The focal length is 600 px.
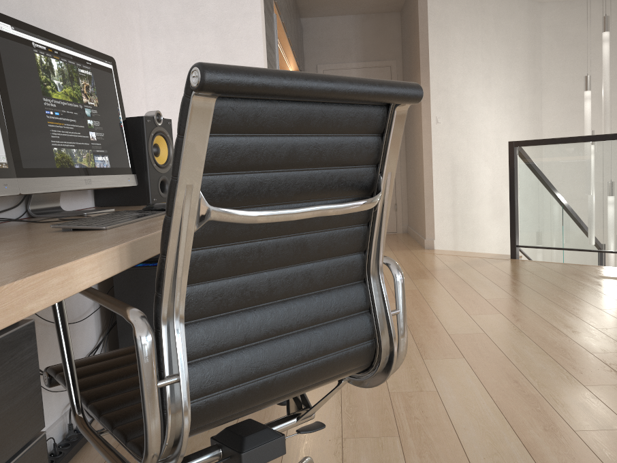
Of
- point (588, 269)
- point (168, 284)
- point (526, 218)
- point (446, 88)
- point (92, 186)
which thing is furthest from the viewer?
point (446, 88)

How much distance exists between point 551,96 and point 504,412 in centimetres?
620

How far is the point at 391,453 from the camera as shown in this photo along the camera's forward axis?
179 cm

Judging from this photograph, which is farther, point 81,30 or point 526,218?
point 526,218

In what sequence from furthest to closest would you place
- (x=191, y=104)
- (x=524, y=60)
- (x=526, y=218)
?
(x=524, y=60)
(x=526, y=218)
(x=191, y=104)

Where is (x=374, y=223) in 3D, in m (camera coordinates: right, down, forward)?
(0.13, -0.01, 1.14)

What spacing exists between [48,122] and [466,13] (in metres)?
5.45

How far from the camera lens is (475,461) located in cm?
171

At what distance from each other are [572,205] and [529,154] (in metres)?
0.55

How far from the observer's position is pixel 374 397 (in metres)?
2.23

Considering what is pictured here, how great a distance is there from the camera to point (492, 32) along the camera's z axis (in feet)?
21.5

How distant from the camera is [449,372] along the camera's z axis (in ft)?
8.04

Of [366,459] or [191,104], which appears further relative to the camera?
[366,459]

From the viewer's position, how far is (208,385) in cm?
93

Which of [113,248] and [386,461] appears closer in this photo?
[113,248]

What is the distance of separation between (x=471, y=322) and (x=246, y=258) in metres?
2.47

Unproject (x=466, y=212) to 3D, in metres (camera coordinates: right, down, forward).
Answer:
(1.66, -0.20, 6.34)

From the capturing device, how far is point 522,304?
353cm

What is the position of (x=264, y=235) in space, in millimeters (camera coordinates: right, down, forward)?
(-71, 6, 983)

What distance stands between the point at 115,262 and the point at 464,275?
12.9 feet

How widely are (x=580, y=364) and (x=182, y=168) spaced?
85.9 inches

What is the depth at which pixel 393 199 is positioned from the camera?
756cm

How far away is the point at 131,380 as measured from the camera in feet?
3.84
